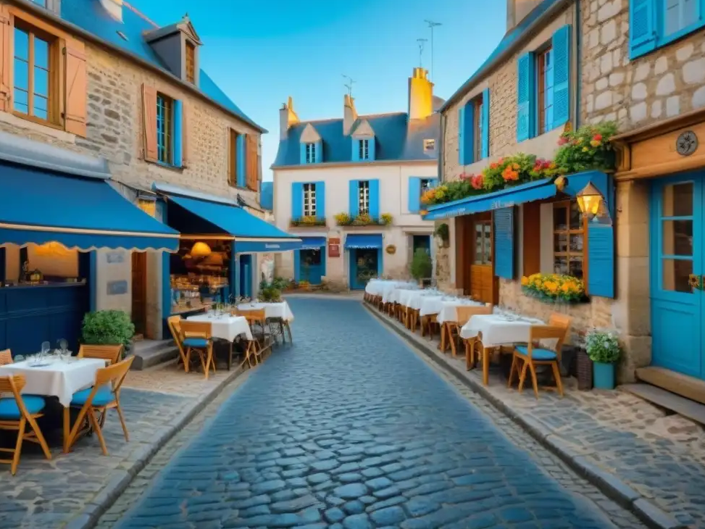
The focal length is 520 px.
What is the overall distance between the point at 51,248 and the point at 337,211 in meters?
16.3

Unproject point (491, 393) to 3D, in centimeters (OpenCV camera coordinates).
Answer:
(170, 158, 641)

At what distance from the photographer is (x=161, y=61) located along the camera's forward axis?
10834 millimetres

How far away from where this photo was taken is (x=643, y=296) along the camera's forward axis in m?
6.35

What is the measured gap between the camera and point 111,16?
9863 mm

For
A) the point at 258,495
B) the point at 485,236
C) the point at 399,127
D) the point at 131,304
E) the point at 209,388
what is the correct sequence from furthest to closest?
1. the point at 399,127
2. the point at 485,236
3. the point at 131,304
4. the point at 209,388
5. the point at 258,495

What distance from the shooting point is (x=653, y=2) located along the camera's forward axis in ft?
19.2

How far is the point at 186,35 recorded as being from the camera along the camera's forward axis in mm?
11030

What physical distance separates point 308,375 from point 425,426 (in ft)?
9.23

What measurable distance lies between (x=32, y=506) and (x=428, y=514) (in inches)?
104

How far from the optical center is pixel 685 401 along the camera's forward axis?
18.1 feet

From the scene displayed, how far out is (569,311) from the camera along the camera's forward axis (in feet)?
24.7

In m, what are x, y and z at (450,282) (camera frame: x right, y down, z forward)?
(2.57, 0.46, 13.77)

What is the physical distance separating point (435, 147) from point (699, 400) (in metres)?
19.5

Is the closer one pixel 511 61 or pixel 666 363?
pixel 666 363

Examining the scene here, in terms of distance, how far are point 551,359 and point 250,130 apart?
10.6 m

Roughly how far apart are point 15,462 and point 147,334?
18.6ft

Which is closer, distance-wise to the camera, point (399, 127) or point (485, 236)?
point (485, 236)

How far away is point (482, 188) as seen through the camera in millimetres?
10003

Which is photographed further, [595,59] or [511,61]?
[511,61]

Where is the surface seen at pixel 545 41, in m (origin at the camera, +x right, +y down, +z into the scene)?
(3.14, -3.62, 8.51)

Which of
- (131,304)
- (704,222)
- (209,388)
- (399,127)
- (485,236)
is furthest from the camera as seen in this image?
(399,127)

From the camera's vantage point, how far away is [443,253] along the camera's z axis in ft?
47.9
